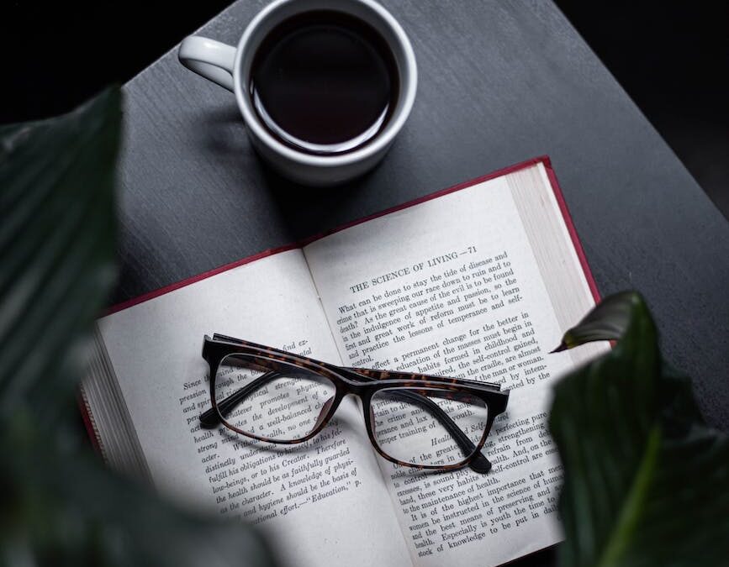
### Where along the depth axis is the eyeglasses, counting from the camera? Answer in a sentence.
The camera sees the eyeglasses at a depth of 47.5 centimetres.

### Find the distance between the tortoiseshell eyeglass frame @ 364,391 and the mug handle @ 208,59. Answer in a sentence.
A straight line from the tortoiseshell eyeglass frame @ 364,391 to the mug handle @ 208,59 would be 16.4 centimetres long.

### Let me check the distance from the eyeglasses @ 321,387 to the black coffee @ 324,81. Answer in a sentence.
The segment joining the eyeglasses @ 321,387 and the black coffee @ 324,81 has a length of 14.1 centimetres.

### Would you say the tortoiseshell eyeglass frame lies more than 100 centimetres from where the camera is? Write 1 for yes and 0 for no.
0

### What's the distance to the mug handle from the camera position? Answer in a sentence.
The mug handle lies at roughly 43.0 centimetres from the camera.

